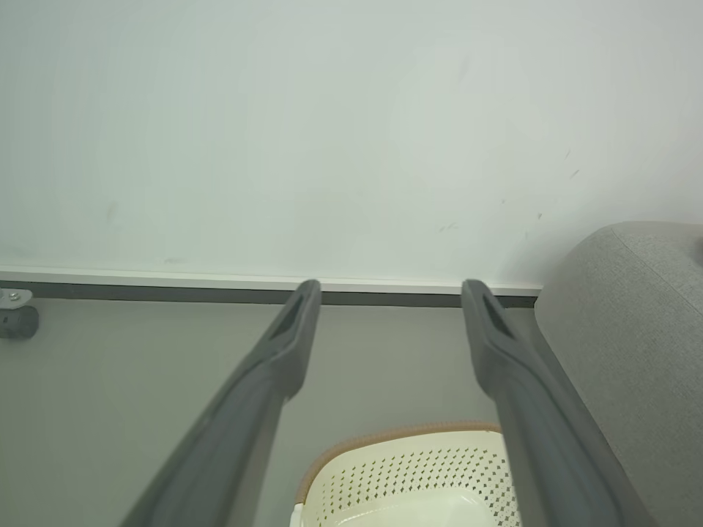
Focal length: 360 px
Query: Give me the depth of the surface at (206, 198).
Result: About 60.3cm from the camera.
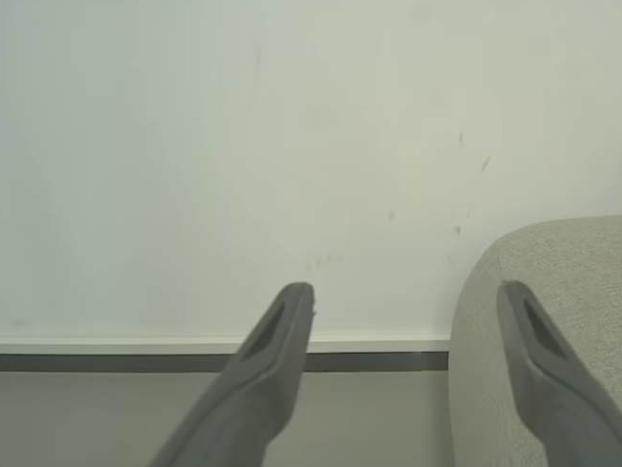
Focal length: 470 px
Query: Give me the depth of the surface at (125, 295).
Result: About 75.1cm from the camera.
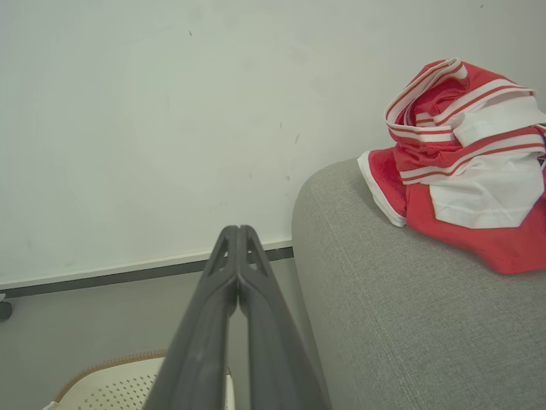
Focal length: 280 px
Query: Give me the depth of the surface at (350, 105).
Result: About 62.6cm from the camera.
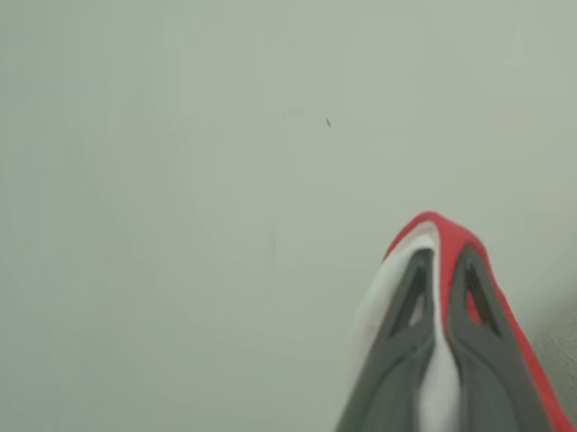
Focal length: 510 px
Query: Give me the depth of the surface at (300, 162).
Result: About 55.6cm from the camera.
